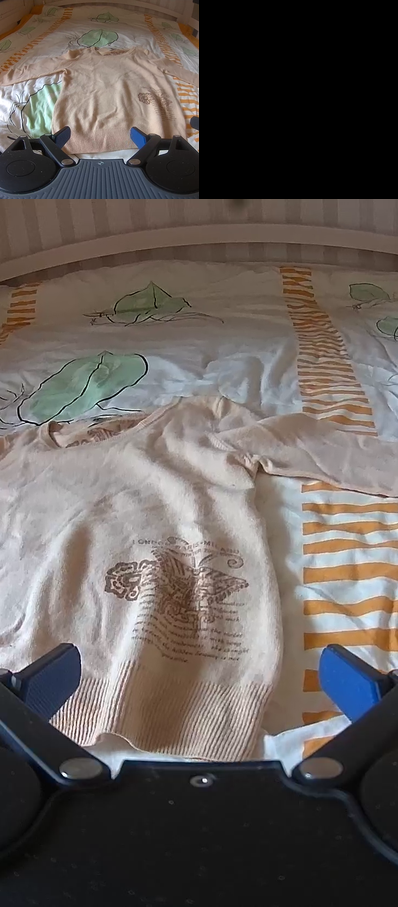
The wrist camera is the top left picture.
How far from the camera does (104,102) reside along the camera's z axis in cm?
29.5

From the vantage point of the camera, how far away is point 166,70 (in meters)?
0.386

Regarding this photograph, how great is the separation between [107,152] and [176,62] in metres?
0.528

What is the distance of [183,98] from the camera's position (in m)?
0.313

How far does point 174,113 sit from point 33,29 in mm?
1044

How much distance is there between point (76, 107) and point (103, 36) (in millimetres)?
501

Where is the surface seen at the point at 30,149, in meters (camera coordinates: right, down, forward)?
(-0.050, 0.036, 0.066)

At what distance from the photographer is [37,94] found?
327 mm

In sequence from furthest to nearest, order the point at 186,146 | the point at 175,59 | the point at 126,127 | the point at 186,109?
the point at 175,59, the point at 186,109, the point at 126,127, the point at 186,146

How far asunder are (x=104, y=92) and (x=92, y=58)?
0.619 feet

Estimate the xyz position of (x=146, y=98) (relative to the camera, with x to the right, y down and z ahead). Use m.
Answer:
(0.135, -0.003, 0.305)

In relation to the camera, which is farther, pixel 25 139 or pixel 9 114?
pixel 9 114

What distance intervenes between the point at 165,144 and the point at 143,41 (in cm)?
65.4

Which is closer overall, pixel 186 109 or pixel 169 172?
pixel 169 172

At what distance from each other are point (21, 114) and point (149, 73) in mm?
423

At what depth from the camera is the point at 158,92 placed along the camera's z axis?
12.49 inches

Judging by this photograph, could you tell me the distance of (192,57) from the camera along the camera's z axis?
19.86 inches

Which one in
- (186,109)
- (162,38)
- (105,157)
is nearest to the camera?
(105,157)

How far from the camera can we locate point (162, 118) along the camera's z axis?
0.871 feet

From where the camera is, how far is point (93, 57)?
17.14 inches

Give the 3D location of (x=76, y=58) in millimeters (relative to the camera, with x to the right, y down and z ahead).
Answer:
(-91, -162, 430)

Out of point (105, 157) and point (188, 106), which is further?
point (188, 106)

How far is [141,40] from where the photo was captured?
1.904 ft
